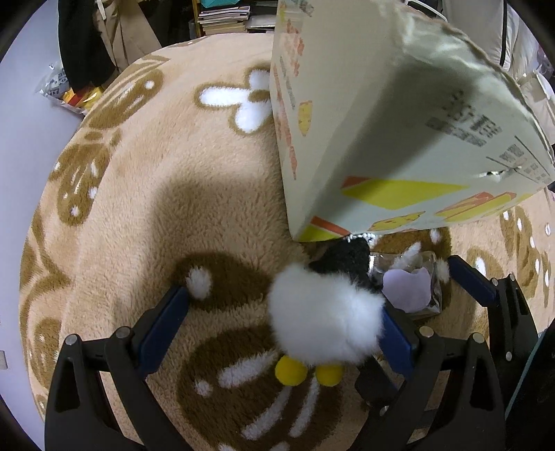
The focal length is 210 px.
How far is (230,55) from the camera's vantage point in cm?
19.1

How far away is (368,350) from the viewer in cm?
7.8

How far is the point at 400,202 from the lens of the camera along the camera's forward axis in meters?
0.068

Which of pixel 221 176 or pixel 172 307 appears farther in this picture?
pixel 221 176

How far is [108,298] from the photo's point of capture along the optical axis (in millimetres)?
103

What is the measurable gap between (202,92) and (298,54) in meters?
0.138

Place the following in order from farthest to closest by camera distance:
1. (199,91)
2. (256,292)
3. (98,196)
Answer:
(199,91)
(98,196)
(256,292)

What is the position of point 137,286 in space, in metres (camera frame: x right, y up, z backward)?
(-0.082, -0.036, -0.106)

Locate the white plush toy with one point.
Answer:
(325,317)

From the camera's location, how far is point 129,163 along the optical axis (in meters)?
0.135

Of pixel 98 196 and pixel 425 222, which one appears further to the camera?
pixel 98 196

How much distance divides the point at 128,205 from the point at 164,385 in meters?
0.121

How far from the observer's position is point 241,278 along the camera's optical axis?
11.0 centimetres

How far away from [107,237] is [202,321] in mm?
91

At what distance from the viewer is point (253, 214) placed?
0.121 meters

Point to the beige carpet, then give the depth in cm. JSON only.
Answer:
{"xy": [166, 194], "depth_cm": 12.4}

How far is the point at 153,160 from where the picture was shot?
13.4cm

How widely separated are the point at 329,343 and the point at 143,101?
25.4cm

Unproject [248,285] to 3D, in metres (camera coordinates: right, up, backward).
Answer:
(-0.014, -0.031, -0.109)
